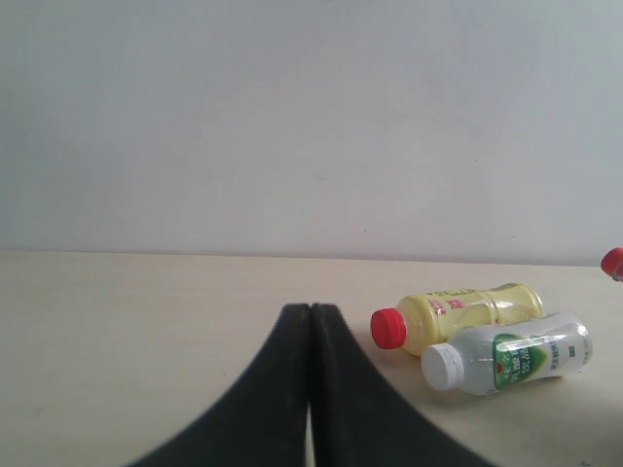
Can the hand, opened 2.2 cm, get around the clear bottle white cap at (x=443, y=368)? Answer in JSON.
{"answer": false}
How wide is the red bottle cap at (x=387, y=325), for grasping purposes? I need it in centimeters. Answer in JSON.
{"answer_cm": 3.7}
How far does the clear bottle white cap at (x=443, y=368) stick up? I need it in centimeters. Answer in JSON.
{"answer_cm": 5.2}
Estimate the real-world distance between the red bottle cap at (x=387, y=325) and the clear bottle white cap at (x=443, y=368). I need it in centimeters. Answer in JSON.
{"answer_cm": 7.5}
